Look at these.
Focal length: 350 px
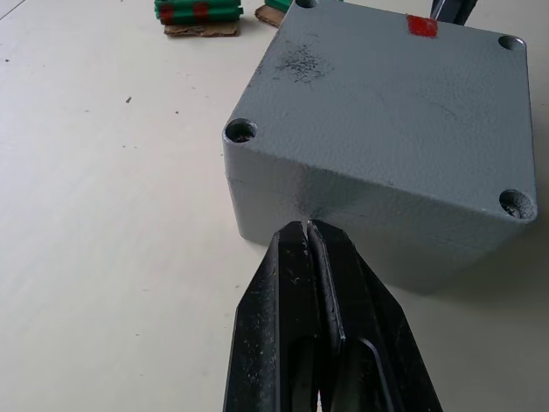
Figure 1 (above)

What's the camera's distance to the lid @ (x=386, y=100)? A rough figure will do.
4 inches.
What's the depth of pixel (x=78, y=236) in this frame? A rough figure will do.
5 inches.
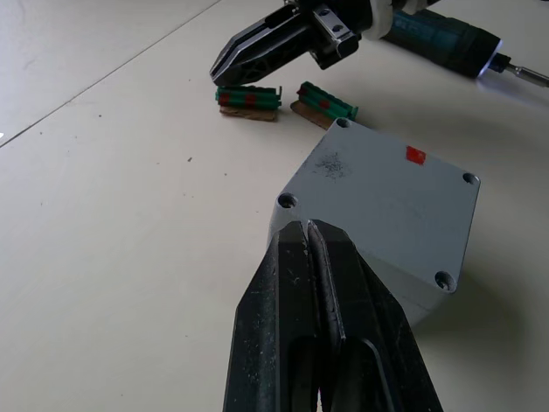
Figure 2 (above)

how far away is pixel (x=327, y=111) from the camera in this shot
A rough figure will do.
10 inches.
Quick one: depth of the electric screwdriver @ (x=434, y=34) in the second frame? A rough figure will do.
13 inches.
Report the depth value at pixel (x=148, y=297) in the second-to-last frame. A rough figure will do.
5 inches.
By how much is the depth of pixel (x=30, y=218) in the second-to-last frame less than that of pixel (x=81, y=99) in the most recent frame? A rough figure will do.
4 inches.
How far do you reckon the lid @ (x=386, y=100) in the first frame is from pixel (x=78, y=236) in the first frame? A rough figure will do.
5 inches.
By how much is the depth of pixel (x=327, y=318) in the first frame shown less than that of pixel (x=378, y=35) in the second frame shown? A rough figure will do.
7 inches.
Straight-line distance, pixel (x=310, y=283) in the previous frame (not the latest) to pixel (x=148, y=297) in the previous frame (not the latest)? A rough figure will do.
3 inches.
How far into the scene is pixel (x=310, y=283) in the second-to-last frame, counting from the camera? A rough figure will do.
3 inches.
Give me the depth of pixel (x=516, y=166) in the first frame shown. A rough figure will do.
3 inches.
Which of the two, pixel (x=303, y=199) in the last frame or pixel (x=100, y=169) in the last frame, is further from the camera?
Pixel (x=100, y=169) in the last frame.
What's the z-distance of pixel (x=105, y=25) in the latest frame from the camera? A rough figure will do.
12 inches.
